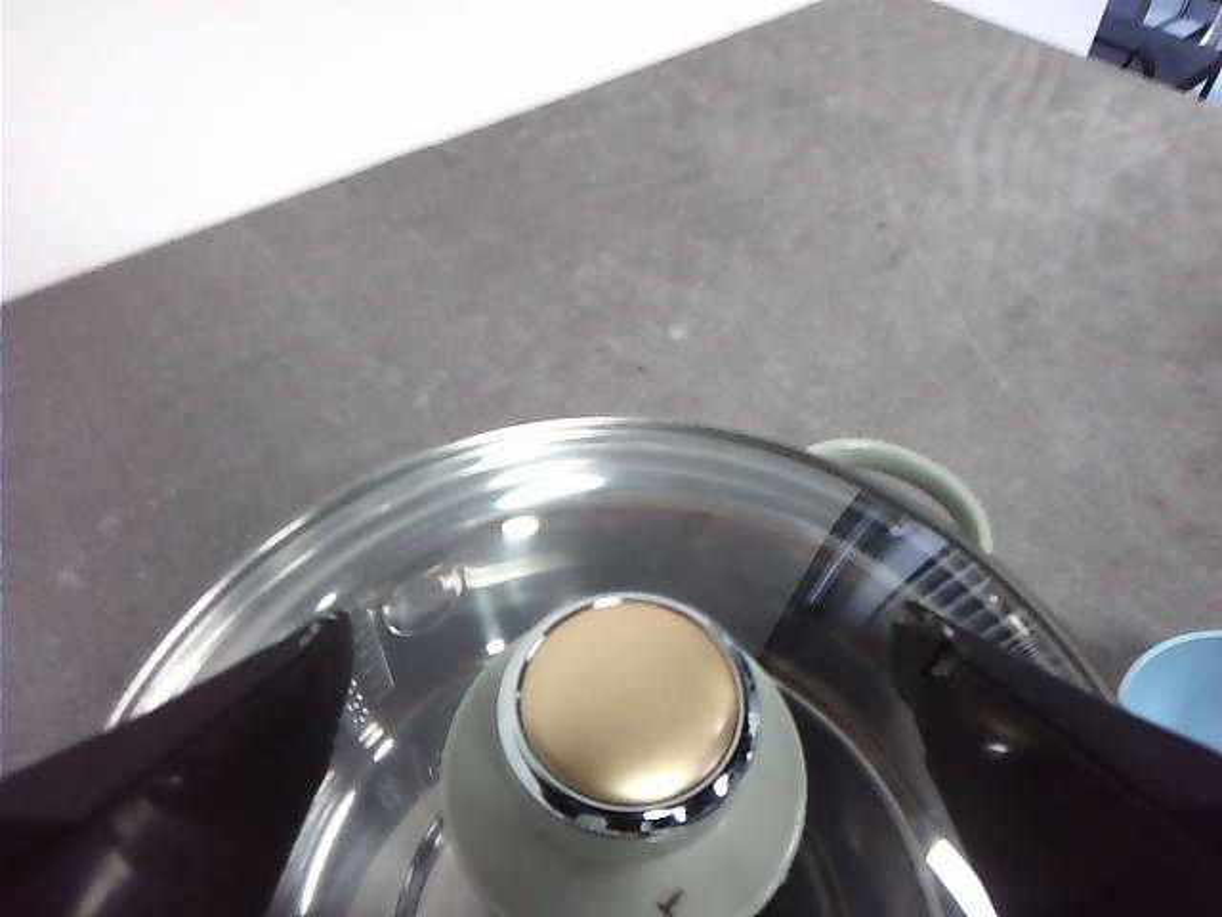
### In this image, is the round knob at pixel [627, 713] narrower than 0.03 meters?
No.

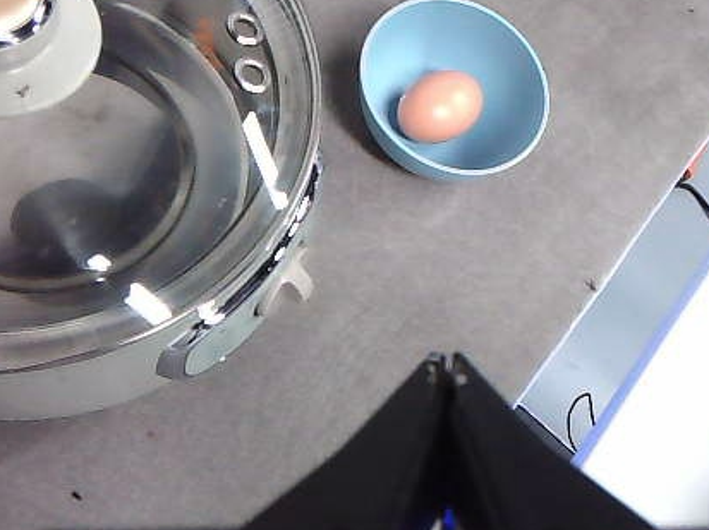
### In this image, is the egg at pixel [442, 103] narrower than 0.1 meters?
Yes.

